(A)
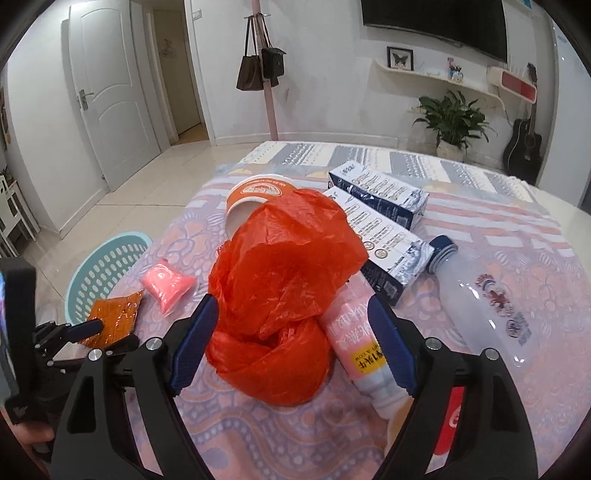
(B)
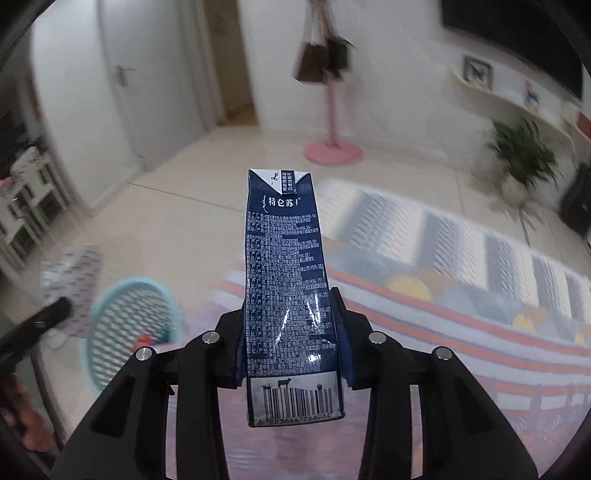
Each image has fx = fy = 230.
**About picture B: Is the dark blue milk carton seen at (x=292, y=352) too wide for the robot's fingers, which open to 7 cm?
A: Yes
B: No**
B

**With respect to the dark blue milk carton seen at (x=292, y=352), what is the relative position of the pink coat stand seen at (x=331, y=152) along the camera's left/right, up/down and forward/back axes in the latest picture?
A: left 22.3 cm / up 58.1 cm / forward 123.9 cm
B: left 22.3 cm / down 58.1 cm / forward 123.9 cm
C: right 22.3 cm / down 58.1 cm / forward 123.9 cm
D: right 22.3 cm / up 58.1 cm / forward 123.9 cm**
D

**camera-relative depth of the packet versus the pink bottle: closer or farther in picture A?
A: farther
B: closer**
A

